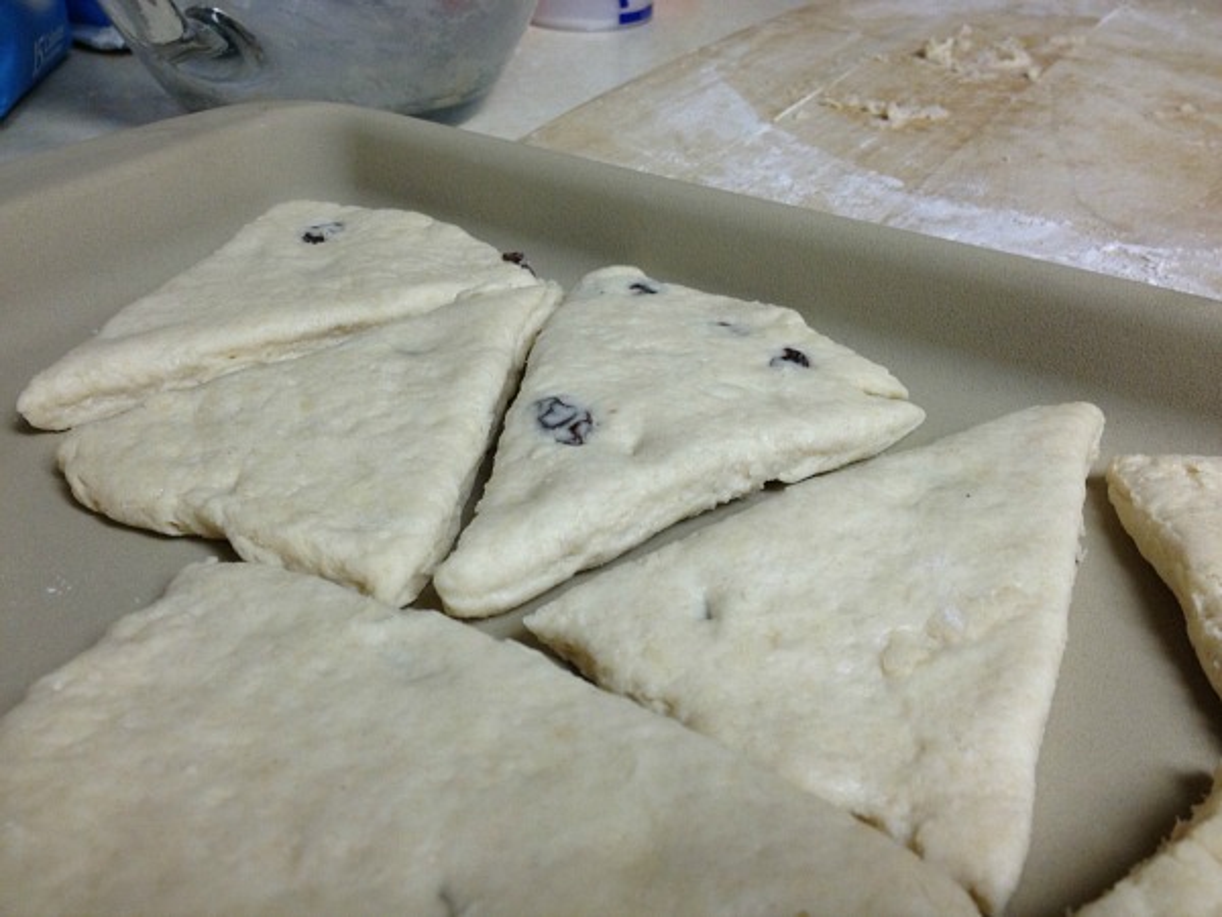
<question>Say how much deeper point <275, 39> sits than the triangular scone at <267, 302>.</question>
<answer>Approximately 2.1 in.</answer>
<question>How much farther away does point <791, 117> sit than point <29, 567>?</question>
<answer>Approximately 5.6 in.</answer>
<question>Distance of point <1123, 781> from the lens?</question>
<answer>Approximately 10.1 in.</answer>
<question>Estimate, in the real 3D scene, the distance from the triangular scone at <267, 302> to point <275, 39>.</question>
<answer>Approximately 3.4 in.</answer>
